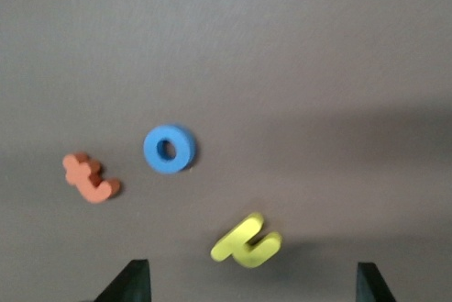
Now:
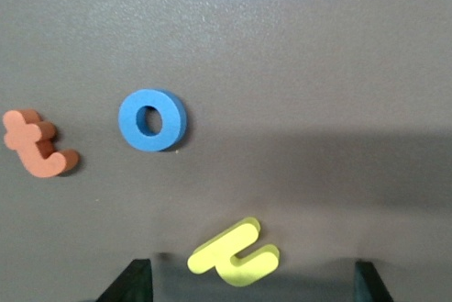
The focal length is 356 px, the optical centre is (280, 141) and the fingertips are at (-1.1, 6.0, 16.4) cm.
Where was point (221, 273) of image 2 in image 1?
[237, 258]
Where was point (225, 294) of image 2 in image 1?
[244, 273]
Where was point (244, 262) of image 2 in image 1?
[254, 248]
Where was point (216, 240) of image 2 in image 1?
[230, 233]
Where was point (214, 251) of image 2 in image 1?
[229, 243]
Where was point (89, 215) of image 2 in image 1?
[134, 226]
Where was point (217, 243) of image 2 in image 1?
[231, 236]
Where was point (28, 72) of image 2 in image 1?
[75, 123]
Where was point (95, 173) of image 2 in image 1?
[134, 194]
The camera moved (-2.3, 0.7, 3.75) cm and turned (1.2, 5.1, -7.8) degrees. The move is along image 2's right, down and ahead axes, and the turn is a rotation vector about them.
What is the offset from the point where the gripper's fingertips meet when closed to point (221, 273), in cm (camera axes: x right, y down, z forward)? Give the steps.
In image 1: (237, 258)
Lens distortion: small
Corrected for the turn = (237, 258) rotated by (-1.2, -5.1, 7.8) degrees = (188, 259)
Parallax in x = 188 − 221 = -33 px
Pixels from centre = 188 − 280 = -92 px
Depth = (focal length × move right − pixels from centre × move ahead) / parallax = (356 × (-2.3) − (-92) × 3.75) / (-33) = (-818.8 − (-345)) / (-33) = -473.8 / (-33) = 14.4 cm
Right of the camera = (x − centre x) × depth / focal length = (221 − 280) × 14.4 / 356 = -2.4 cm
Down from the camera = (y − centre y) × depth / focal length = (273 − 141) × 14.4 / 356 = 5.3 cm
Offset = (right, down, depth) − fingertips = (-2.4, 5.3, 14.4) − (-1.1, 6.0, 16.4) = (-1.3, -0.7, -2.0) cm
Would the fingertips close on that exact spot? yes
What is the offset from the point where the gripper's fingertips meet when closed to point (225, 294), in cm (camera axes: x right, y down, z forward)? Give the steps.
In image 1: (244, 273)
Lens distortion: small
Corrected for the turn = (244, 273) rotated by (-1.2, -5.1, 7.8) degrees = (193, 275)
Parallax in x = 193 − 225 = -32 px
Pixels from centre = 193 − 280 = -87 px
Depth = (focal length × move right − pixels from centre × move ahead) / parallax = (356 × (-2.3) − (-87) × 3.75) / (-32) = (-818.8 − (-326.25)) / (-32) = -492.55 / (-32) = 15.4 cm
Right of the camera = (x − centre x) × depth / focal length = (225 − 280) × 15.4 / 356 = -2.4 cm
Down from the camera = (y − centre y) × depth / focal length = (294 − 141) × 15.4 / 356 = 6.6 cm
Offset = (right, down, depth) − fingertips = (-2.4, 6.6, 15.4) − (-1.1, 6.0, 16.4) = (-1.3, 0.6, -1.0) cm
Would the fingertips close on that exact spot? yes
